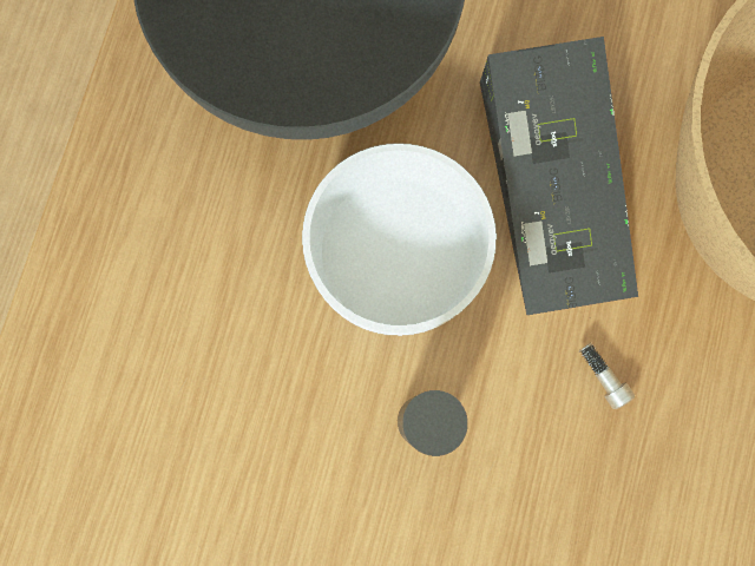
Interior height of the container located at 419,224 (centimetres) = 3.2
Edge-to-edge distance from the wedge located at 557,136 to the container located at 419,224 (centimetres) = 1.6
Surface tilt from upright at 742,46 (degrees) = 17
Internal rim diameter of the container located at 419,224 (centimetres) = 8.1
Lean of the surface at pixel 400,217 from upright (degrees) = 90
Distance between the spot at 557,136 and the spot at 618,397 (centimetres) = 12.8
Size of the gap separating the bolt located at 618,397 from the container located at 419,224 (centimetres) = 5.8
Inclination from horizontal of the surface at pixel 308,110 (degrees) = 34
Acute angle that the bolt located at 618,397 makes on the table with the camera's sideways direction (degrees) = 57
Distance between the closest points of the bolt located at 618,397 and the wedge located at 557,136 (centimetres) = 1.9
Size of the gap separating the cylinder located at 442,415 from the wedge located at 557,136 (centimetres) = 6.0
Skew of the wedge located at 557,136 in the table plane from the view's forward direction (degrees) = 10
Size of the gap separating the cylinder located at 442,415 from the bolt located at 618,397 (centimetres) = 6.9
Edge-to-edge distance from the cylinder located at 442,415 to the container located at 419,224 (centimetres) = 2.7
